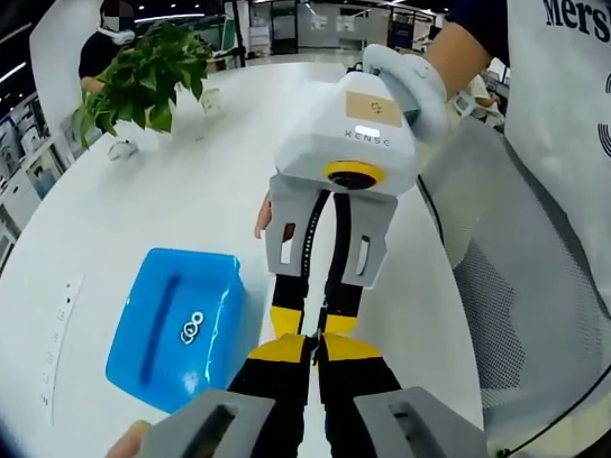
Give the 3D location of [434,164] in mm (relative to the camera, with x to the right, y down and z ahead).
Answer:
(225, -113, 360)

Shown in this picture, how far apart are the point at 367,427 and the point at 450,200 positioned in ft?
1.243

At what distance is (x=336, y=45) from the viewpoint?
14.958 ft

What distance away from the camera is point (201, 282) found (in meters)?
0.263

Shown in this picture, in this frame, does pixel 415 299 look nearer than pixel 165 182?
Yes

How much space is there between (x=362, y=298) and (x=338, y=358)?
0.179 meters

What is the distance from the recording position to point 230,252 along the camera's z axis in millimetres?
301

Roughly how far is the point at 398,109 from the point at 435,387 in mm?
250

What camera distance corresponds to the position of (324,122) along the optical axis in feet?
0.288

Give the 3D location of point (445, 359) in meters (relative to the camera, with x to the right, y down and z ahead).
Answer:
(0.149, 0.142, 0.193)

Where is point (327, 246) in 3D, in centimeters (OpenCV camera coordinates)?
(2.8, 2.2, 30.4)

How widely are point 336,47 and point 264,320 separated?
642.6cm

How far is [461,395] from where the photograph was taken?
16.1 centimetres

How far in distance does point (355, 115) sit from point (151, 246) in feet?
1.141

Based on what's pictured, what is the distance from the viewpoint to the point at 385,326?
228 millimetres

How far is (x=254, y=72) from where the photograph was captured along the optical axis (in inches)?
45.55

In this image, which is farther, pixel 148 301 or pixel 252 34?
pixel 252 34

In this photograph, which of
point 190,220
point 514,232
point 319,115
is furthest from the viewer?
point 190,220

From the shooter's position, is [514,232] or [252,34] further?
[252,34]

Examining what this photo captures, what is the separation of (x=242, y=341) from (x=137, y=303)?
0.125 m

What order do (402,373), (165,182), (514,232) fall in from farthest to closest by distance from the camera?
(165,182), (514,232), (402,373)

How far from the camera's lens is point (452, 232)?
32.7 cm

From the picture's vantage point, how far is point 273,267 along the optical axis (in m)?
0.149
